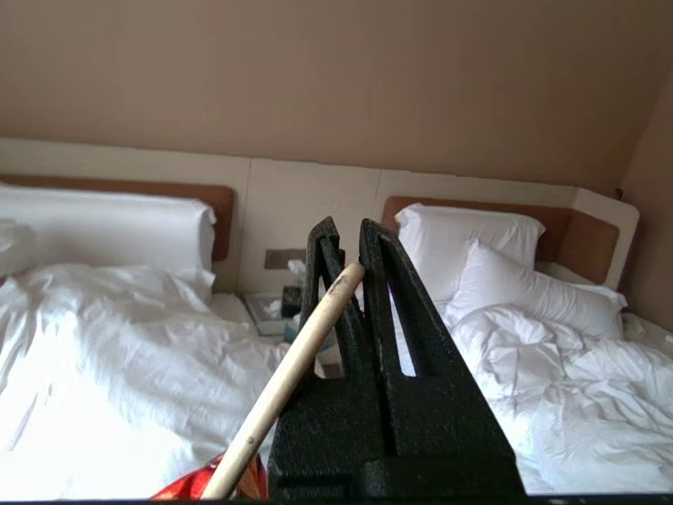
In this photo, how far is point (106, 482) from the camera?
32.49 inches

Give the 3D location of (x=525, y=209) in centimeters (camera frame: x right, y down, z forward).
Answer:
(90.1, -20.5, 226.4)

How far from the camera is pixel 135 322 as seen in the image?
99.6 cm

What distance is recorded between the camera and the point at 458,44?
5.897 ft

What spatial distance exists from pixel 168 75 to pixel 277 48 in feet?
1.197

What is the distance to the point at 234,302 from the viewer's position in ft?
5.803

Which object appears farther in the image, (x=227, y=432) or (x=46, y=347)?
(x=227, y=432)

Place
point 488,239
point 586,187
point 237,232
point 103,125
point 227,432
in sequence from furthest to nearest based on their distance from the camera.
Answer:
point 586,187 > point 488,239 > point 237,232 > point 103,125 > point 227,432

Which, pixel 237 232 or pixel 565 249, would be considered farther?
pixel 565 249

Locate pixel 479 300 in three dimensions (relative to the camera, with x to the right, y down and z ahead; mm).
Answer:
(576, 192, 1910)

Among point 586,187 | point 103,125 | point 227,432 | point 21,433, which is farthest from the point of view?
point 586,187

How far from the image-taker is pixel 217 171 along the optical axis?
63.43 inches

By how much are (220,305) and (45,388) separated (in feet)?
2.977

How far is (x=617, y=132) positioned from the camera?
235.6 cm

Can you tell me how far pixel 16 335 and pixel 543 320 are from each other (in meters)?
1.610

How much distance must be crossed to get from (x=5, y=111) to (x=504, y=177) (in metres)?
1.950

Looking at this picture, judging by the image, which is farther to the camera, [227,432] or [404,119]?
[404,119]

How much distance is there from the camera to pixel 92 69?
134.9cm

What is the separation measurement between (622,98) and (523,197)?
668 millimetres

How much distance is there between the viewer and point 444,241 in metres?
1.964

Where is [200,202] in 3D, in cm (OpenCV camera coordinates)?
(-44.2, -16.4, 148.9)

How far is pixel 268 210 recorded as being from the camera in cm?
176.0

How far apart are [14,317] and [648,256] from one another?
2.734 metres
